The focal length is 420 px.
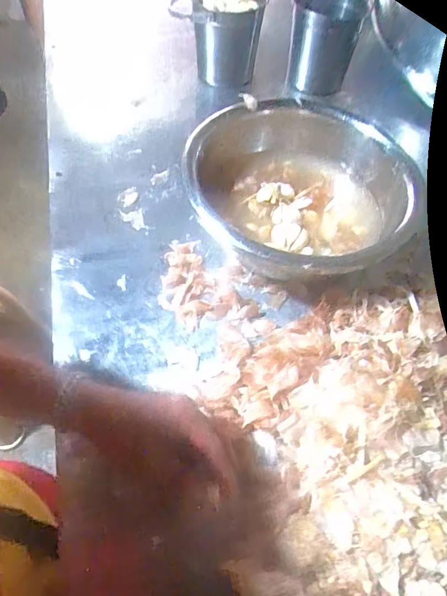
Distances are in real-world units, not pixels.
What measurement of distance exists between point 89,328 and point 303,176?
0.37m

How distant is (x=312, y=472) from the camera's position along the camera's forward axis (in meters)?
0.39

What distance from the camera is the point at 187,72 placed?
857mm

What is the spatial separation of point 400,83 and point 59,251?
70.8cm

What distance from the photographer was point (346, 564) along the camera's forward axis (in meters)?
0.35

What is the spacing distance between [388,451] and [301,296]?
20.6 cm

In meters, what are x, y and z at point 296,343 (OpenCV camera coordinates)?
(0.080, 0.050, 0.461)

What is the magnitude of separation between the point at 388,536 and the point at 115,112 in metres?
1.39

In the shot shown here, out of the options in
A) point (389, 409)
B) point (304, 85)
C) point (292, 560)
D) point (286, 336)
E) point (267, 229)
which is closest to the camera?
point (292, 560)

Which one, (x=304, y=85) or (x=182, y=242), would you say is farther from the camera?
(x=304, y=85)

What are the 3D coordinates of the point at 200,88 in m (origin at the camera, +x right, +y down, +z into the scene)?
(-0.047, -0.431, 0.855)

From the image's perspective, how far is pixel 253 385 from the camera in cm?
44.2

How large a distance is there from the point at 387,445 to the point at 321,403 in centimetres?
7.1

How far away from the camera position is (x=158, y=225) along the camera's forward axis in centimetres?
59.0

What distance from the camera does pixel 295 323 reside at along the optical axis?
0.47 m

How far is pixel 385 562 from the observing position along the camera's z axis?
354mm

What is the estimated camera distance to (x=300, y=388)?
0.42 metres

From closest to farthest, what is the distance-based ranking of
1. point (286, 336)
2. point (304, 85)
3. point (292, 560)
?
point (292, 560), point (286, 336), point (304, 85)

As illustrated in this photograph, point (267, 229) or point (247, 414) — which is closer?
point (247, 414)

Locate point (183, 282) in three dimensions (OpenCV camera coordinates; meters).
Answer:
(-0.051, -0.019, 0.530)

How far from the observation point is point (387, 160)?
544 millimetres

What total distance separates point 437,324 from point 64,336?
0.43 meters

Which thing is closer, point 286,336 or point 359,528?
point 359,528
